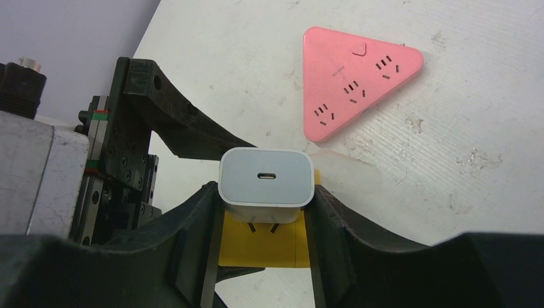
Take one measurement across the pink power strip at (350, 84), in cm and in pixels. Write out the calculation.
True span ≈ 10.8 cm
Opposite edges: (303, 84), (402, 84)
Span in the image = 402 − 303 = 99 px
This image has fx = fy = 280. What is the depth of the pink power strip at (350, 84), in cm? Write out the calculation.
Distance from the camera = focal length × true span / span in the image = 280 × 10.8 / 99 = 30.5 cm
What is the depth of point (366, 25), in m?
0.344
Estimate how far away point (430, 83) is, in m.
0.305
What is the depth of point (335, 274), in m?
0.080
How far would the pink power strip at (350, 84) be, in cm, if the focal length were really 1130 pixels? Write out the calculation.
Distance from the camera = focal length × true span / span in the image = 1130 × 10.8 / 99 = 123.3 cm
